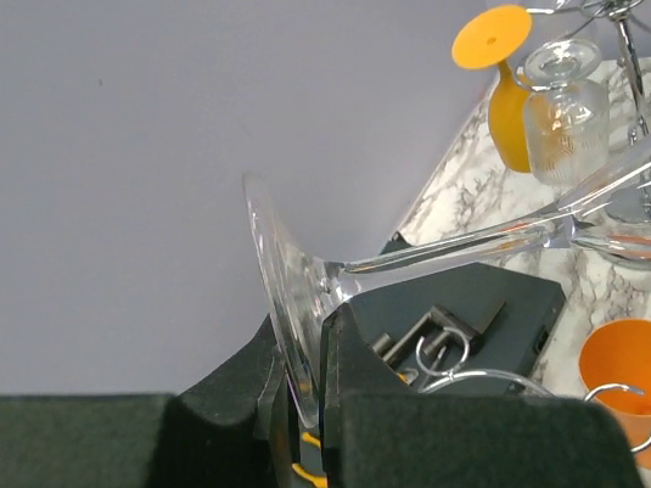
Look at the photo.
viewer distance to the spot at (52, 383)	0.549m
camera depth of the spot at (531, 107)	0.401m
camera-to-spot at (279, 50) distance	0.653m
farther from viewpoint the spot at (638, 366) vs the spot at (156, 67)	the spot at (156, 67)
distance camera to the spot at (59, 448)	0.032m
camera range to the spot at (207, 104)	0.605m
